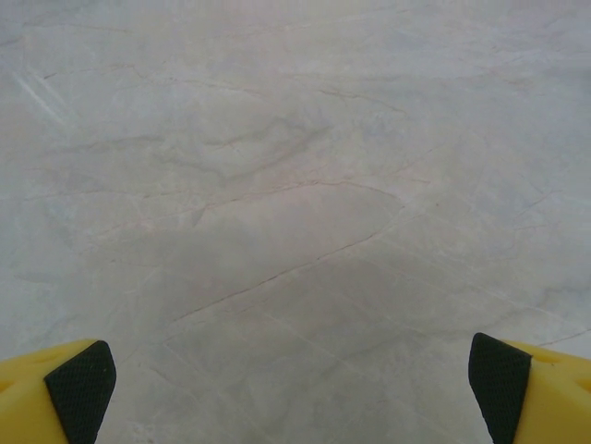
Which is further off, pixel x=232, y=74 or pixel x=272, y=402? pixel x=232, y=74
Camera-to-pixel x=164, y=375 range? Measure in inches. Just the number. 6.0
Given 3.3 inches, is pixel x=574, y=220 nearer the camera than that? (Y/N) N.
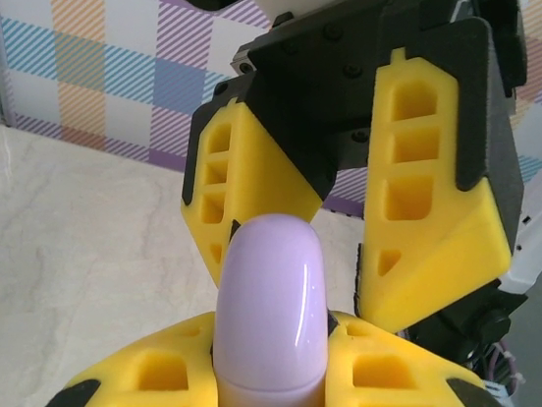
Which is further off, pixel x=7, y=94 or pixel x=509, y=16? pixel x=7, y=94
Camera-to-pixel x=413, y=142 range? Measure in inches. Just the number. 3.5
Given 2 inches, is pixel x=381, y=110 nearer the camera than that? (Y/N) N.
